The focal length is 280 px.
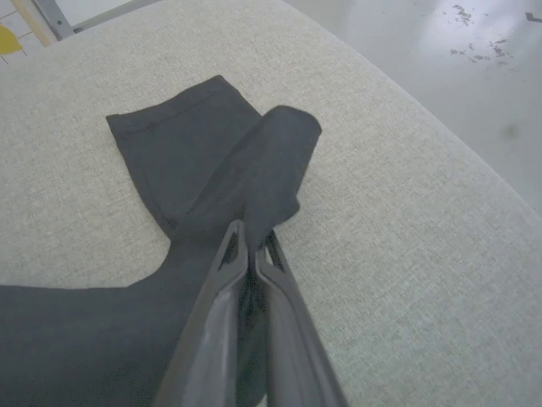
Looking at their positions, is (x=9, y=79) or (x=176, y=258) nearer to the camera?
(x=176, y=258)

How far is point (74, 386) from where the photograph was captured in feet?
0.44

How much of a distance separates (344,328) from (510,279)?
0.11 m

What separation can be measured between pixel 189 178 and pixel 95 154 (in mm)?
81

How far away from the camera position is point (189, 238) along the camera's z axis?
17.0 cm

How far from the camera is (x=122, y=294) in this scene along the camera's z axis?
166 mm

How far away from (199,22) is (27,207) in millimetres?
245

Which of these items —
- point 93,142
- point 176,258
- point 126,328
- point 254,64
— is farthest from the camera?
point 254,64

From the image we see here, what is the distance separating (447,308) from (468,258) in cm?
3.6

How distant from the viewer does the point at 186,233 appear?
0.569 feet

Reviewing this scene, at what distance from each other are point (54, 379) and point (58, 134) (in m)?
0.18

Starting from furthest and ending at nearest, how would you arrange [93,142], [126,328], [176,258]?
1. [93,142]
2. [176,258]
3. [126,328]

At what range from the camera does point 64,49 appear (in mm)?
264

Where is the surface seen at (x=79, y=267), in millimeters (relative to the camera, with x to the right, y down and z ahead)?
(-126, 42, 168)

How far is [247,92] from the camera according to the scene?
23.8cm

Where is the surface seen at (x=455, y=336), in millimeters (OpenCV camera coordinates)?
(104, 75, 166)

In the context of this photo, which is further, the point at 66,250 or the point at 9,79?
the point at 9,79

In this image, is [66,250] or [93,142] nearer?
[66,250]

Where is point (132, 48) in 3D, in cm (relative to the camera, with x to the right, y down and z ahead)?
(-13.7, -15.6, 26.0)

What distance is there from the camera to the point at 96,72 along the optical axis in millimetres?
244

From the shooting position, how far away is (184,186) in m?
0.20

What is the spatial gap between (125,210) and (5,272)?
89 millimetres

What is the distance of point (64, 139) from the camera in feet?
0.69
